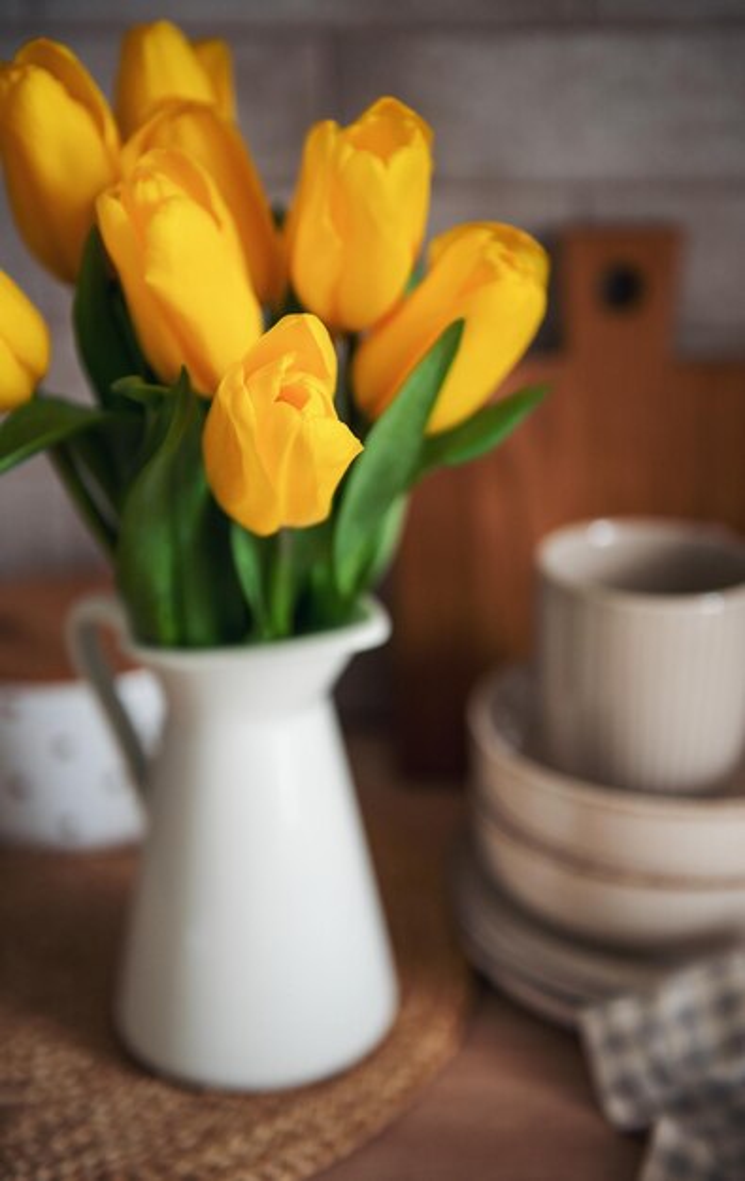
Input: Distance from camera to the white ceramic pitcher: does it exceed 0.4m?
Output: yes
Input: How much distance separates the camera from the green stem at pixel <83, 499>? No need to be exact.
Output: approximately 0.70m
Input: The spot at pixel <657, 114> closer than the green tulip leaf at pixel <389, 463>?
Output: no
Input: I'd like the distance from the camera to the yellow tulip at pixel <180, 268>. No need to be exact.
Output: approximately 0.60m
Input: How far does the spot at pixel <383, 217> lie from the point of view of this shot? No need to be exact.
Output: approximately 0.62m
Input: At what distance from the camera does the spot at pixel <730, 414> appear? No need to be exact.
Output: approximately 0.94m
